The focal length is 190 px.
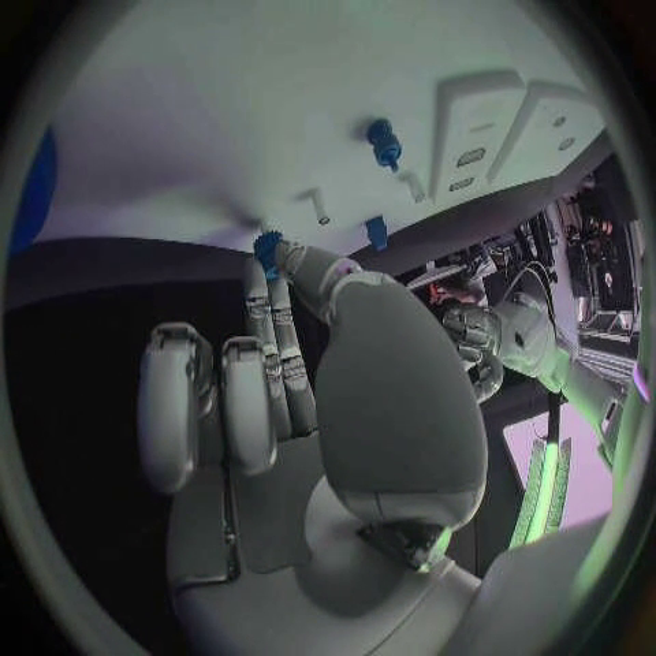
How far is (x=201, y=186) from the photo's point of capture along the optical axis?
0.069m

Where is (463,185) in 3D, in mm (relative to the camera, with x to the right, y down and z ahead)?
(127, -103, 117)

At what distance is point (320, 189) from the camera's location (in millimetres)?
105

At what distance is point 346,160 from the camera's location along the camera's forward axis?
0.087 meters

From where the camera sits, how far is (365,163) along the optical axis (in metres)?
0.092

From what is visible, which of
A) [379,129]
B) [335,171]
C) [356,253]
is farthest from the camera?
[356,253]

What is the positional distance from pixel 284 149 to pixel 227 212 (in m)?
0.049

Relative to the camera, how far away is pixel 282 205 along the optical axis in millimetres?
109

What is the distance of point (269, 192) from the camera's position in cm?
9.4

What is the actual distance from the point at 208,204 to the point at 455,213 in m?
0.279

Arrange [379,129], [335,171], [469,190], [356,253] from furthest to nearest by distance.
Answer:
[356,253] → [469,190] → [335,171] → [379,129]

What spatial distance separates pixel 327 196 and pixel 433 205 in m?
0.132

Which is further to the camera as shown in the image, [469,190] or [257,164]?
[469,190]

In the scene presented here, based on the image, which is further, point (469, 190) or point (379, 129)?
point (469, 190)

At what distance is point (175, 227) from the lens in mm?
84

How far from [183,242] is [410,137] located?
0.157 metres

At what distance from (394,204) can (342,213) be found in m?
0.051

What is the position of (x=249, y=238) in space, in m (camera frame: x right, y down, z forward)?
(-0.058, -0.057, 0.132)

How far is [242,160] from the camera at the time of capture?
0.066m

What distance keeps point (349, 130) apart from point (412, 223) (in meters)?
0.167

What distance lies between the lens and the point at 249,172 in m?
0.075

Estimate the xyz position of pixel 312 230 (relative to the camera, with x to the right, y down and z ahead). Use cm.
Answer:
(-0.9, -6.9, 15.3)

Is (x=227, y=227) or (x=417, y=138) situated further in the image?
(x=227, y=227)
